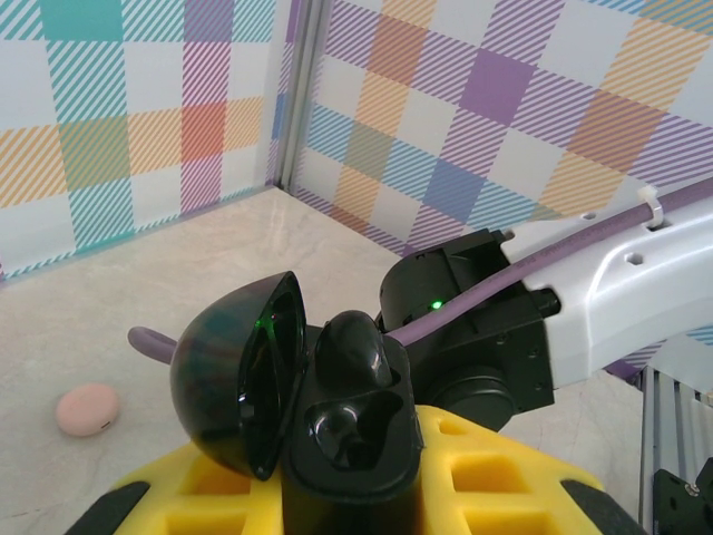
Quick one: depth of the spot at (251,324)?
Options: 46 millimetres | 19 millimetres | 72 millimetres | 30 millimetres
72 millimetres
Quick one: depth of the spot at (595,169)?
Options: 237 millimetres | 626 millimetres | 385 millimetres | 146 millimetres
626 millimetres
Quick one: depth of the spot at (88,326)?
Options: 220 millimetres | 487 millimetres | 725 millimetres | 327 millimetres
487 millimetres
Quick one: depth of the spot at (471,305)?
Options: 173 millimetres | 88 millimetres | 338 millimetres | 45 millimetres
173 millimetres
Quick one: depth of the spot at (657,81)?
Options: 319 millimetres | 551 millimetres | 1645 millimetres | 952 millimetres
551 millimetres
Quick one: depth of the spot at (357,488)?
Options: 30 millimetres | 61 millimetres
61 millimetres
